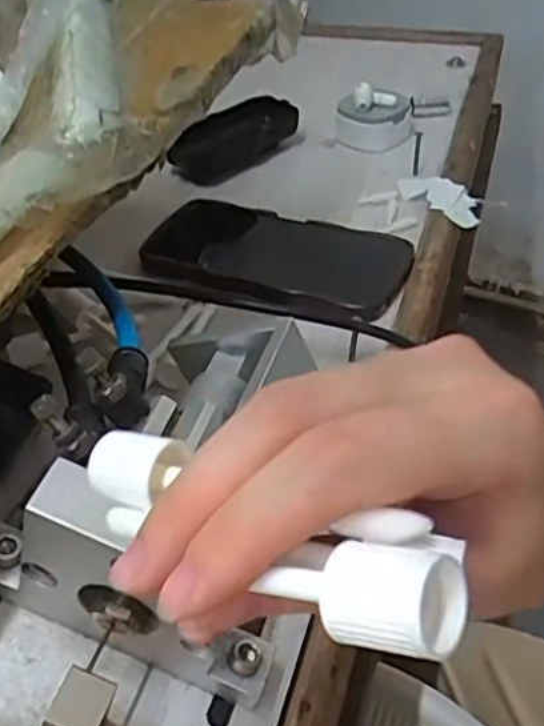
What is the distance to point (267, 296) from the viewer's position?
466 mm

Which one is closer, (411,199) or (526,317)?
(411,199)

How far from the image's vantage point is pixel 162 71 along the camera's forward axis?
0.349 metres

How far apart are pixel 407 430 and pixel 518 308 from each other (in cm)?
151.9

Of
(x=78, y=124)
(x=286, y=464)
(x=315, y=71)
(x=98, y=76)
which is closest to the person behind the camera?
(x=286, y=464)

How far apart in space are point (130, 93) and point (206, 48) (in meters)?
0.054

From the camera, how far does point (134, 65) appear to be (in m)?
0.352

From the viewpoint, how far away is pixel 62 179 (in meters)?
0.269

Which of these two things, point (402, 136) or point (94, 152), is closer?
point (94, 152)

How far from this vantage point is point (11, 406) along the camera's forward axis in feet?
0.922

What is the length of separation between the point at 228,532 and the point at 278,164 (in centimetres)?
51.1

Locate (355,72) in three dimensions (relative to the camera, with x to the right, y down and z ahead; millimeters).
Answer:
(89, -313, 837)

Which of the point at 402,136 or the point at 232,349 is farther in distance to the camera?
the point at 402,136

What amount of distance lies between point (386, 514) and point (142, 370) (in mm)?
141

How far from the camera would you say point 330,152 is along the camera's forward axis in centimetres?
63.3

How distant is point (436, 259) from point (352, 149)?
0.595ft

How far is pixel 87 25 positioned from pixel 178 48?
0.141ft

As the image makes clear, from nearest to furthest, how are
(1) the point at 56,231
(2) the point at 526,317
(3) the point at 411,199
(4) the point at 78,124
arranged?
(1) the point at 56,231 → (4) the point at 78,124 → (3) the point at 411,199 → (2) the point at 526,317

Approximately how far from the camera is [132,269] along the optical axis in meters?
0.498

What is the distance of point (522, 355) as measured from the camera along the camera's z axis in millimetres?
1637

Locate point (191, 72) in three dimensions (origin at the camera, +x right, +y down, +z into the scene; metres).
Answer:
(-0.037, -0.132, 0.350)

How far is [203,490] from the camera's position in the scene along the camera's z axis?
0.516 feet

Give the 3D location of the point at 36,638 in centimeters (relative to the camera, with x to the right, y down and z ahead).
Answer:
(-8.1, 9.5, 25.5)
